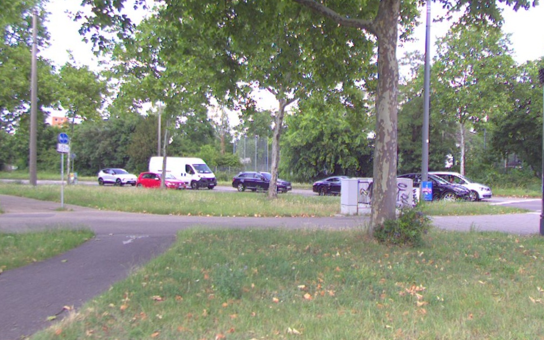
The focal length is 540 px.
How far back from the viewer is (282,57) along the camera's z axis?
48.2ft

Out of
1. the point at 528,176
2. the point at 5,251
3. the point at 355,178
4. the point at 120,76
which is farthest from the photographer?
the point at 528,176

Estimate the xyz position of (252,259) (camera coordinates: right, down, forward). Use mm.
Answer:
(-291, 1254, 7892)

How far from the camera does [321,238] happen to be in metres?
10.3

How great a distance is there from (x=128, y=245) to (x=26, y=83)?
32.9 metres

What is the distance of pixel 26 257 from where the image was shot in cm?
841

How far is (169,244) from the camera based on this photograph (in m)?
9.98

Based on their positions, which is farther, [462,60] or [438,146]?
[438,146]

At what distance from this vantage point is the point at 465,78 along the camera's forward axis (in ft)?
152

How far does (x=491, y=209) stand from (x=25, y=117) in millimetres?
33061

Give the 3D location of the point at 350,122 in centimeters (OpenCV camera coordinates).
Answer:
(349, -203, 2417)

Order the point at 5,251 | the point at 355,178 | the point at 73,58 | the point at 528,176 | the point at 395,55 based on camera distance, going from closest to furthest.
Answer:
the point at 5,251 < the point at 395,55 < the point at 355,178 < the point at 73,58 < the point at 528,176

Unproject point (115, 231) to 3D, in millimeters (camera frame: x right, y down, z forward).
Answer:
(-3937, 1496, 13714)

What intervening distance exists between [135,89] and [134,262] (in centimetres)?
2466

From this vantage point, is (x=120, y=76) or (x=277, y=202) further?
(x=120, y=76)

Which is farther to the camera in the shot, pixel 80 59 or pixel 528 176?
pixel 528 176

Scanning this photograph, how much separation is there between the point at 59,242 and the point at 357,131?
16.7 meters

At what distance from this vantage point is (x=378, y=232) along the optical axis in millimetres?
9796

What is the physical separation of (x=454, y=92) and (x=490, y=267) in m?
39.1

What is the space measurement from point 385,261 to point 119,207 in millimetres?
15213

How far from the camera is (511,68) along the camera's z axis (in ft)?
138

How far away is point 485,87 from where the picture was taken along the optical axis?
138ft

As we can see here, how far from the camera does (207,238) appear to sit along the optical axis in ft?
36.1
